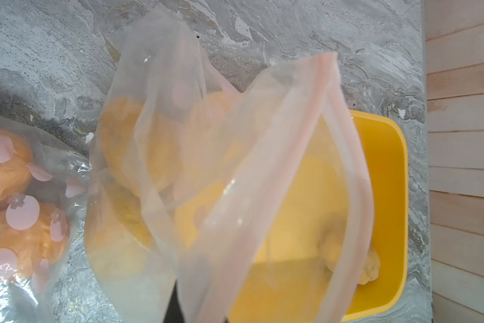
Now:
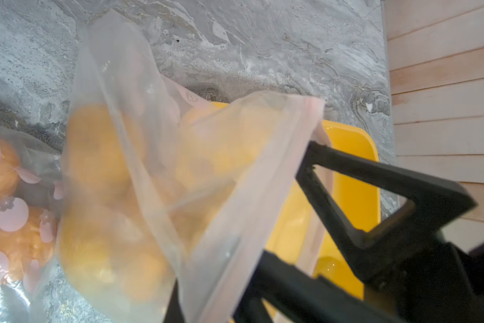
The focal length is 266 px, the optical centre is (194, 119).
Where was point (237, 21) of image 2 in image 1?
[262, 17]
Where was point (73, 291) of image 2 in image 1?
[82, 289]
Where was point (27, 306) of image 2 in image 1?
[35, 306]
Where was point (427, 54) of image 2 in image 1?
[471, 58]
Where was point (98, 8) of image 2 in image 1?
[117, 2]
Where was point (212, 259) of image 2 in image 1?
moved
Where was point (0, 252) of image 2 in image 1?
[9, 250]
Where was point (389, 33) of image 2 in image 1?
[428, 33]
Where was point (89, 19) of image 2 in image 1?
[107, 12]
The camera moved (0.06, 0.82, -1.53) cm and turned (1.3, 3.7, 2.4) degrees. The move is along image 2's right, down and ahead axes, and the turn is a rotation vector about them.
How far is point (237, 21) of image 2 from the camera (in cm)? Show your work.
Match in image 1: (262, 17)
Lens distortion: small, but non-square pixels can throw off triangulation
Depth ≈ 41.6 cm
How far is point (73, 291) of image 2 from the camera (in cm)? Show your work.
Match in image 1: (82, 289)
Lens distortion: small, but non-square pixels can throw off triangulation
Depth ≈ 29.4 cm
